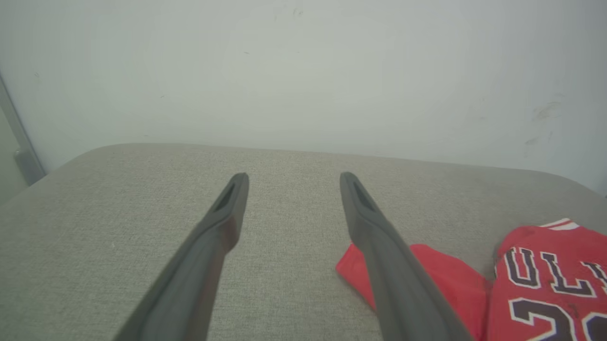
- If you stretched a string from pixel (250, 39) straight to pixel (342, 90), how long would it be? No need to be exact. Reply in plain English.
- The Euclidean distance from pixel (250, 39) to pixel (342, 90) measures 10 in.
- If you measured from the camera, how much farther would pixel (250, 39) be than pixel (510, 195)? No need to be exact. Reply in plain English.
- The front-to-back separation from pixel (510, 195) back to pixel (250, 39) is 5 in.
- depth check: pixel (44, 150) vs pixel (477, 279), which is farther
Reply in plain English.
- Comparing pixel (477, 279) and pixel (44, 150), the more distant object is pixel (44, 150).
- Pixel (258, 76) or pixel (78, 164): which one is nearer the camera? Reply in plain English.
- Of pixel (258, 76) and pixel (78, 164), the one in front from the camera's view is pixel (78, 164).
